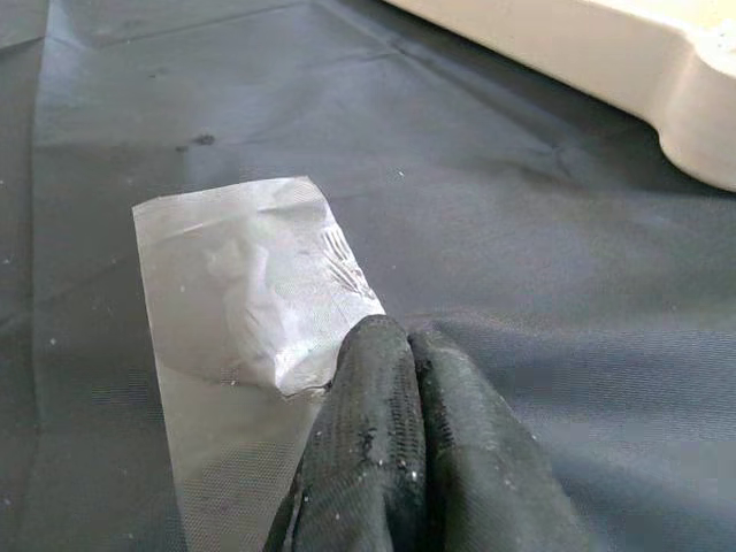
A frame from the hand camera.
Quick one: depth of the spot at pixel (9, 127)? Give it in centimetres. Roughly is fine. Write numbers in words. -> Twenty-three centimetres.
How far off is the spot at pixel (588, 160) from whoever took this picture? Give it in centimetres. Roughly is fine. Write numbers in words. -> Nineteen centimetres.
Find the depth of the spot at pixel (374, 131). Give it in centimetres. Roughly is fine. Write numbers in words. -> Twenty-two centimetres.
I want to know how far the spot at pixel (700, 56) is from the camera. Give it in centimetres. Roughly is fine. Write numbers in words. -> Sixteen centimetres.
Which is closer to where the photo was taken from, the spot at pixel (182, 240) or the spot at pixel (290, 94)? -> The spot at pixel (182, 240).
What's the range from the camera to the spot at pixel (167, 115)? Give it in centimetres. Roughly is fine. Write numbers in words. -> Twenty-three centimetres.
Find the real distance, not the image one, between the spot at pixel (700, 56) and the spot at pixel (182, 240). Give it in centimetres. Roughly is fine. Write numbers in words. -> Eighteen centimetres.
